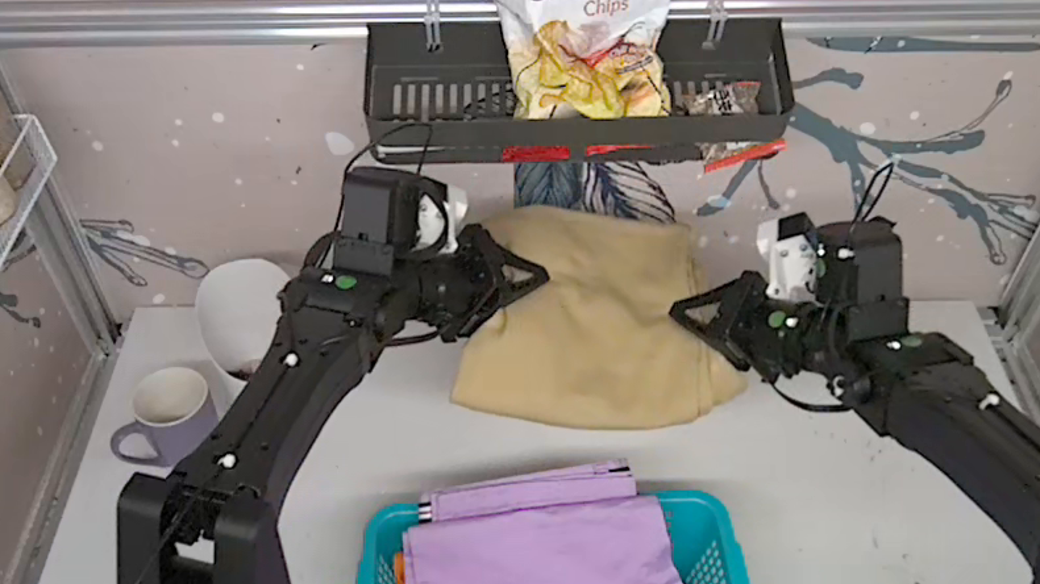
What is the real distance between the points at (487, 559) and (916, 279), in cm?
72.2
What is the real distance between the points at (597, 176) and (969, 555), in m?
0.592
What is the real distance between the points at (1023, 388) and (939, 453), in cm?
64.7
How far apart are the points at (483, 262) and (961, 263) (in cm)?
73.4
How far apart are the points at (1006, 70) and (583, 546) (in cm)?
70.5
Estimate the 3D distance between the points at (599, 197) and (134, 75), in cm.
54.1
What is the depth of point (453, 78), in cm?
95.7
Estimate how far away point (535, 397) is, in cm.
86.5
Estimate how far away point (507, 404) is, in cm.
85.9
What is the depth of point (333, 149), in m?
1.107
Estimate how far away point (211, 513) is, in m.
0.589
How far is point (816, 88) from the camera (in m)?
1.056
